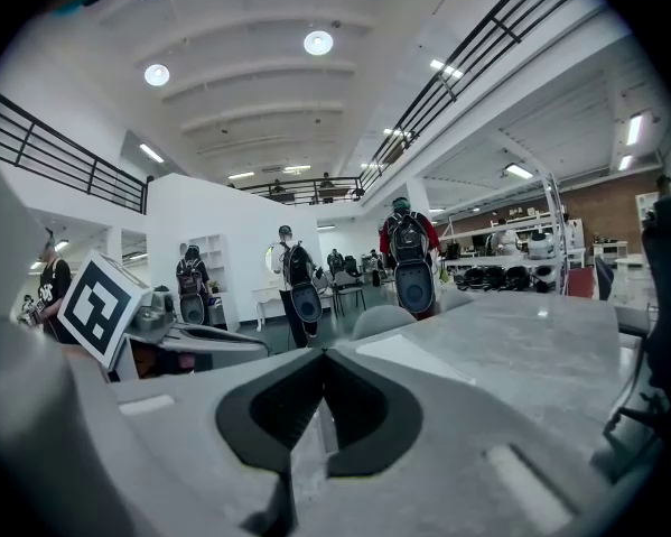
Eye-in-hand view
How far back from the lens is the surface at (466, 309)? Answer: Approx. 67.2 centimeters
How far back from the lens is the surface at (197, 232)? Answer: Approx. 265.7 centimeters
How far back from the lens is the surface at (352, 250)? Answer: Approx. 475.4 centimeters
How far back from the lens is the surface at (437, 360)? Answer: Approx. 29.9 centimeters
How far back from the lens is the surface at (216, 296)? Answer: Approx. 260.9 centimeters
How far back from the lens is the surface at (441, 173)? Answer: Approx. 297.5 centimeters
